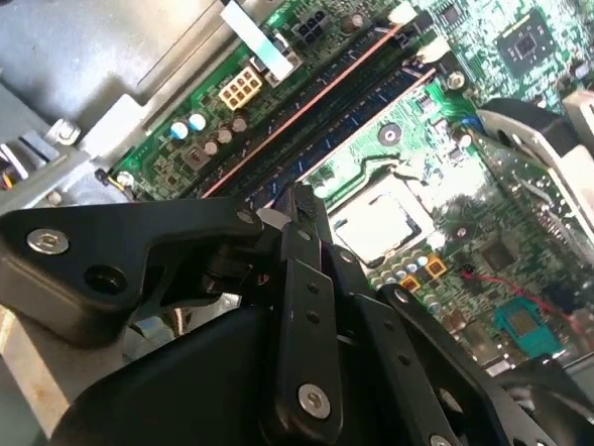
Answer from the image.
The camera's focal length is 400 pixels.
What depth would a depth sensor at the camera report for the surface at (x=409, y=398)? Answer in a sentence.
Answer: Relative to the camera, the surface at (x=409, y=398) sits at a depth of 2.8 inches.
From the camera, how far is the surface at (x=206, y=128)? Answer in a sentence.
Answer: The distance from the camera to the surface at (x=206, y=128) is 7.7 inches.
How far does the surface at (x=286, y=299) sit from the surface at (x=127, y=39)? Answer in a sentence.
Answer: Going straight from the surface at (x=127, y=39) to the surface at (x=286, y=299) covers 6.8 inches.
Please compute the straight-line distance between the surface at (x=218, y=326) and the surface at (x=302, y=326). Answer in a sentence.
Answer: In the real scene, the surface at (x=218, y=326) and the surface at (x=302, y=326) are separated by 0.6 inches, point to point.
